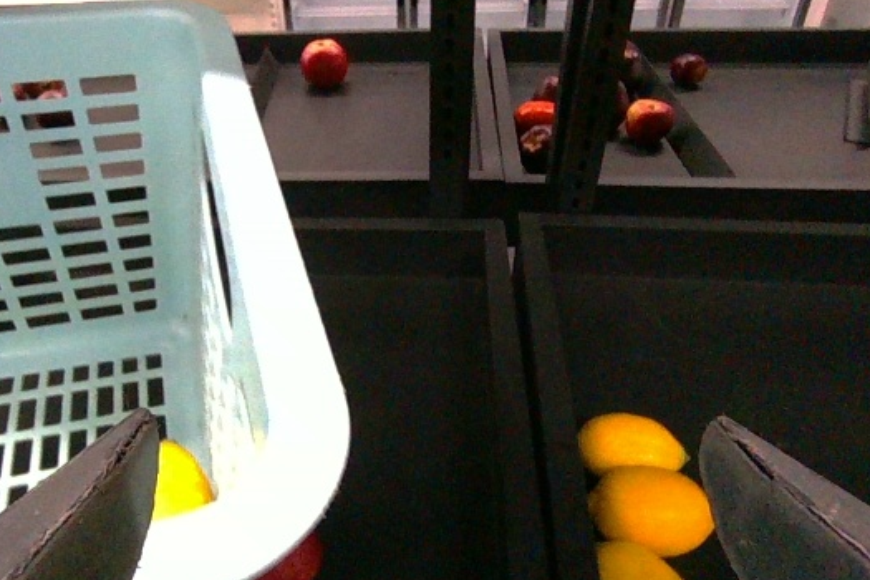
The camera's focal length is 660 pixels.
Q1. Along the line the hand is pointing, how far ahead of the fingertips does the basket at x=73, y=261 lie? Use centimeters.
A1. 24.1 cm

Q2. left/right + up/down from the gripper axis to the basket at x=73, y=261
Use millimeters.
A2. 173 mm to the left, 96 mm down

